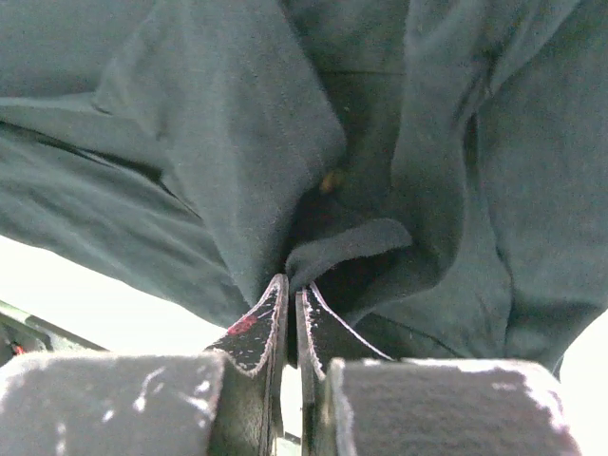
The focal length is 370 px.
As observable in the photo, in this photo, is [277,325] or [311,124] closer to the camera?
[277,325]

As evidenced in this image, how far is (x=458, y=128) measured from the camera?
147mm

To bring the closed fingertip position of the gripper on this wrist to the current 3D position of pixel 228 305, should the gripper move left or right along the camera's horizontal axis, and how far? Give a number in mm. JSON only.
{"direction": "left", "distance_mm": 49}

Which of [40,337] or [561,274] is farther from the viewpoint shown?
[40,337]

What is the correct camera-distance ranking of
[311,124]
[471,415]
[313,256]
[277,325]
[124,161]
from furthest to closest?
[124,161], [311,124], [313,256], [277,325], [471,415]

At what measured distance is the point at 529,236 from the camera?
0.16m

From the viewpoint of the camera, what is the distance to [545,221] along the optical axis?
0.15m

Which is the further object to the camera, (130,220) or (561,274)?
(130,220)

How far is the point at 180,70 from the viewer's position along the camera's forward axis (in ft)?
0.60

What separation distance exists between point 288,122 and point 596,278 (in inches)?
5.72

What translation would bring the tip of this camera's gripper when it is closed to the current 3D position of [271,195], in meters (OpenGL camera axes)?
(-0.011, 0.036, -0.018)

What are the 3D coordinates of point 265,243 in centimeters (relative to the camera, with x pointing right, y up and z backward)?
(-1.7, -0.6, -16.8)

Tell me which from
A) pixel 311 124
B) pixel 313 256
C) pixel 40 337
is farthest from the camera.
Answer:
pixel 40 337

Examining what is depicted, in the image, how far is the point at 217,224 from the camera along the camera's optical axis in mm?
194

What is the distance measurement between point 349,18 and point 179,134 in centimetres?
10.6

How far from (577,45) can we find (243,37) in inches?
4.92

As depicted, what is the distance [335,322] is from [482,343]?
0.418 feet

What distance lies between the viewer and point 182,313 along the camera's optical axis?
0.32 metres

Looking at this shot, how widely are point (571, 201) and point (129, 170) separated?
0.792 ft

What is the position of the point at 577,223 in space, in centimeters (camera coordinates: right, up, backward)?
(10.9, 0.3, -14.7)

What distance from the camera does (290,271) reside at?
0.472 ft

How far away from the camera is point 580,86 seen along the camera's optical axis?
131 millimetres

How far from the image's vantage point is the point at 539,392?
0.106 ft

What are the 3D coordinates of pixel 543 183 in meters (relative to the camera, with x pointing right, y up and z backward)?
(0.096, 0.019, -0.148)

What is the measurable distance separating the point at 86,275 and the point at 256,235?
282mm

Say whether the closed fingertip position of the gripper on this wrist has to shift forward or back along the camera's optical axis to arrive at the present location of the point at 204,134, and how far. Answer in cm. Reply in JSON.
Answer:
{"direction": "forward", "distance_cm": 3.5}

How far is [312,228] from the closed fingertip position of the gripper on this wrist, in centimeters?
3.3
